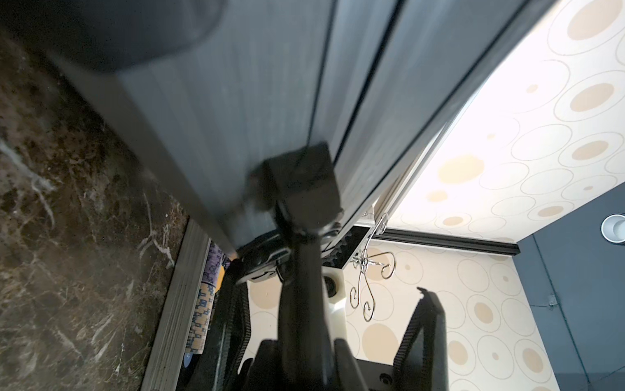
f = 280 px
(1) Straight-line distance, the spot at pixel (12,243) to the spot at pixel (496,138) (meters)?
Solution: Roughly 0.744m.
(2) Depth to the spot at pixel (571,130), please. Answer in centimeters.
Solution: 60.3cm or so.
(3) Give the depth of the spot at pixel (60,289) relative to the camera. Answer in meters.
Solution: Its depth is about 0.148m.
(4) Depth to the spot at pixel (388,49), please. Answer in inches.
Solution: The spot at pixel (388,49) sits about 2.0in away.
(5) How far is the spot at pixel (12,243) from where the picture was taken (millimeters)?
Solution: Approximately 118mm.
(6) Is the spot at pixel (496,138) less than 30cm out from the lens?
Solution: no
